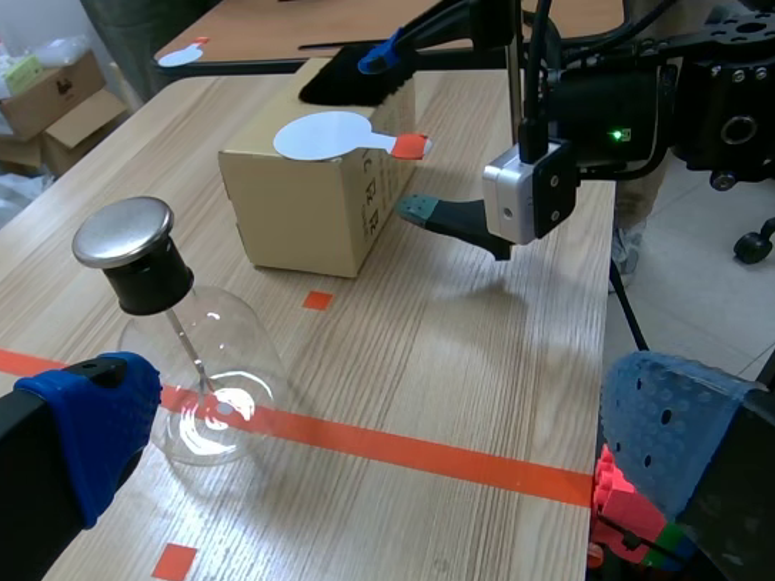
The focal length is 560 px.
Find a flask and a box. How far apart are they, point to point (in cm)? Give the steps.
Flask: at (207, 343), depth ≈ 30.2 cm
Box: at (20, 117), depth ≈ 188.8 cm
Gap across the image ≈ 128.6 cm
Depth gap = 188.8 - 30.2 = 158.6 cm
Total distance = sqrt(gap across the image^2 + depth gap^2) = sqrt(128.6^2 + 158.6^2) = 204.2 cm
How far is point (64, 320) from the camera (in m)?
0.47
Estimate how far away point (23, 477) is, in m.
0.08
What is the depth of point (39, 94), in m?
1.92
